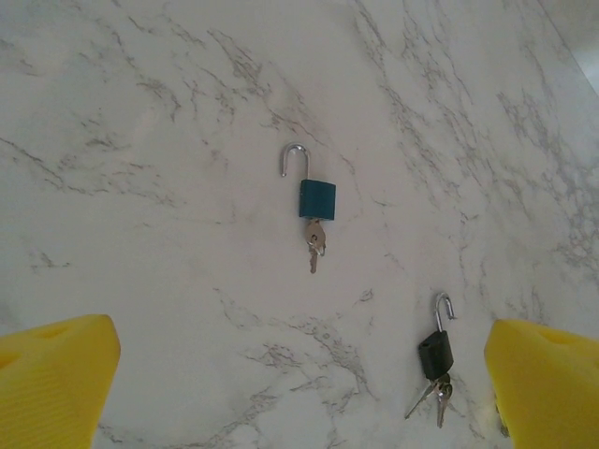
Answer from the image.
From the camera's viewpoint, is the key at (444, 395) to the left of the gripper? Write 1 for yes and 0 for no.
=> 0
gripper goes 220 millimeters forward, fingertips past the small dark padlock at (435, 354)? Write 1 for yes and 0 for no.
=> 1
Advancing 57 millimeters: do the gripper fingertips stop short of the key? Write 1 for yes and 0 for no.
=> 1
